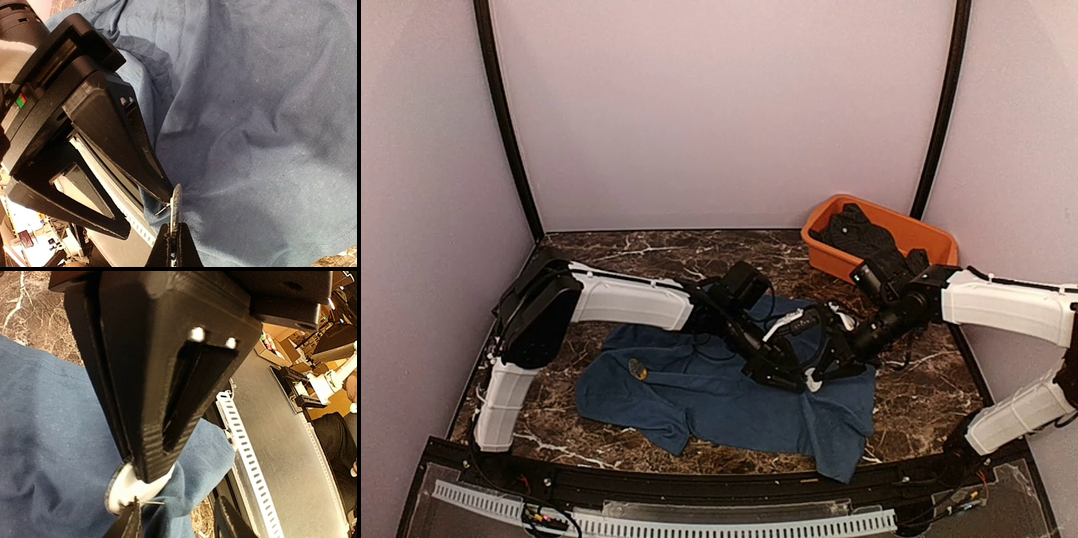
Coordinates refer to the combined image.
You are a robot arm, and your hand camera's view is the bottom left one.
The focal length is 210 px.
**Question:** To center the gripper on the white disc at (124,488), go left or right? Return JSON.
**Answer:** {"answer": "left"}

